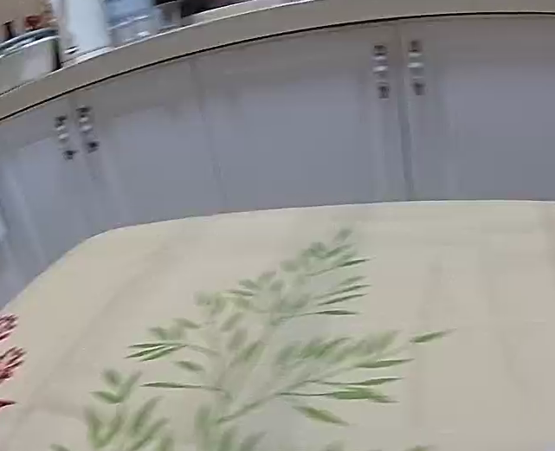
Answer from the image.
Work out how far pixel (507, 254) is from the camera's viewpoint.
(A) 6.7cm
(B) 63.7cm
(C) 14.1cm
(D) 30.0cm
(D)
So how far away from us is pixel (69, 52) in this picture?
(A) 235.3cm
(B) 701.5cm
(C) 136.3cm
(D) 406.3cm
(C)
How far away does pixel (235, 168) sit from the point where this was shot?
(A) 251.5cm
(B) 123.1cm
(B)
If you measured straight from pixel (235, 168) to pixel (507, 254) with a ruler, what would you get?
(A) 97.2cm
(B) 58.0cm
(A)
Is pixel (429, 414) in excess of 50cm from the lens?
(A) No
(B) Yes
(A)
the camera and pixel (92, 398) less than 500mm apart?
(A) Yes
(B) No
(A)
